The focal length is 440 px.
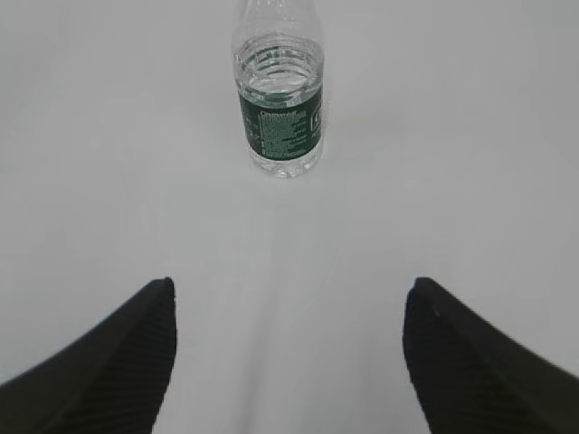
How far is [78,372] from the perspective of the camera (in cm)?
7.4

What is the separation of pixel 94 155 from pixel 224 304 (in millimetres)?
174

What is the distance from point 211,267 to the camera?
0.31 metres

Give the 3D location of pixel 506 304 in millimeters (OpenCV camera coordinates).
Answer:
(137, 66, 285)

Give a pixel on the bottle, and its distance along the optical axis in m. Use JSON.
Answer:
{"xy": [278, 89], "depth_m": 0.275}

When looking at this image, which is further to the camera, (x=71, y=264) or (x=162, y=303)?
(x=71, y=264)

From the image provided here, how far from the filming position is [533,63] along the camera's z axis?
409mm

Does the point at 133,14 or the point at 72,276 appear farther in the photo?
the point at 133,14

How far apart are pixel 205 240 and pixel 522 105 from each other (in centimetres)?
28.7

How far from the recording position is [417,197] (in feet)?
1.09

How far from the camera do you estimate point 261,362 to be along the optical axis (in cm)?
27.0

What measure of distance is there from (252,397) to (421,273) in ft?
0.44

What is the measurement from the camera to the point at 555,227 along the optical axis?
31.5cm

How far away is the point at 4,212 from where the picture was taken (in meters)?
0.34

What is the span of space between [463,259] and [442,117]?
0.13m

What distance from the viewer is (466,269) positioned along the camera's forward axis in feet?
0.98

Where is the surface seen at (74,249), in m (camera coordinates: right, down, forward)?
(-0.154, 0.035, 0.318)

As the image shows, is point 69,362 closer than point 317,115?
Yes
